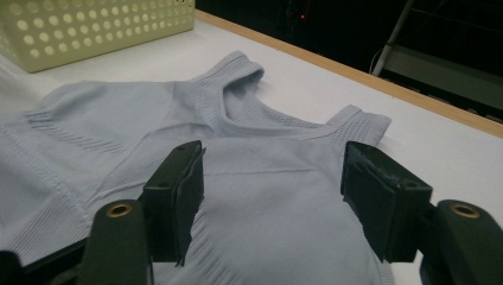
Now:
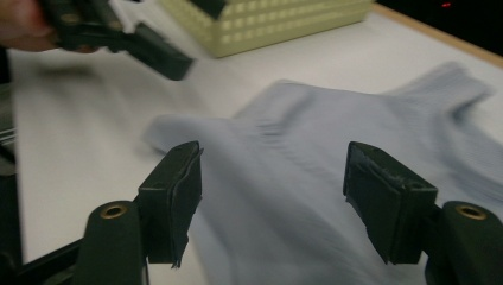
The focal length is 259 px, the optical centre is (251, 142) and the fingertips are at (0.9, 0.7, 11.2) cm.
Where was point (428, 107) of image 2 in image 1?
[214, 86]
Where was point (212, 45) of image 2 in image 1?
[21, 61]
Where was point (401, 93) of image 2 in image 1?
[199, 79]
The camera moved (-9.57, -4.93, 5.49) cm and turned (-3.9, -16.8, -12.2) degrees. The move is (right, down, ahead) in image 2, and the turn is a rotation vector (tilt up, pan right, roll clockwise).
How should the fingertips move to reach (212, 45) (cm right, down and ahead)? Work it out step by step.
Same point in image 1: (21, 61)
Lens distortion: small
Without the rotation = (21, 61) rotated by (3.9, 16.8, 12.2) degrees = (146, 24)
Disparity in x = 146 − 212 = -66 px
Pixels from centre = 146 − 251 = -105 px
Depth = (focal length × move right − pixels from centre × move ahead) / disparity = (259 × (-9.57) − (-105) × 5.49) / (-66) = (-2478.63 − (-576.45)) / (-66) = -1902.18 / (-66) = 28.8 cm
Right of the camera = (x − centre x) × depth / focal length = (212 − 251) × 28.8 / 259 = -4.3 cm
Down from the camera = (y − centre y) × depth / focal length = (45 − 142) × 28.8 / 259 = -10.8 cm
From the fingertips = (right, down, depth) − fingertips = (-4.3, -10.8, 28.8) − (0.9, 0.7, 11.2) = (-5.2, -11.5, 17.6) cm
Would the fingertips close on that exact spot? no
